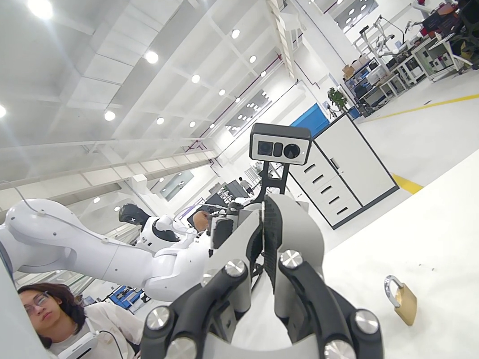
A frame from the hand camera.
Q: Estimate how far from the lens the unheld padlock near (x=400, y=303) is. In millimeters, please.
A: 270 mm.
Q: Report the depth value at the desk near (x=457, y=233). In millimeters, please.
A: It's roughly 320 mm from the lens.
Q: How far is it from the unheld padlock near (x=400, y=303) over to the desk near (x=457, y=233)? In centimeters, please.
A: They're about 16.1 cm apart.
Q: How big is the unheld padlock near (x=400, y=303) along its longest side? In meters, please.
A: About 0.065 m.
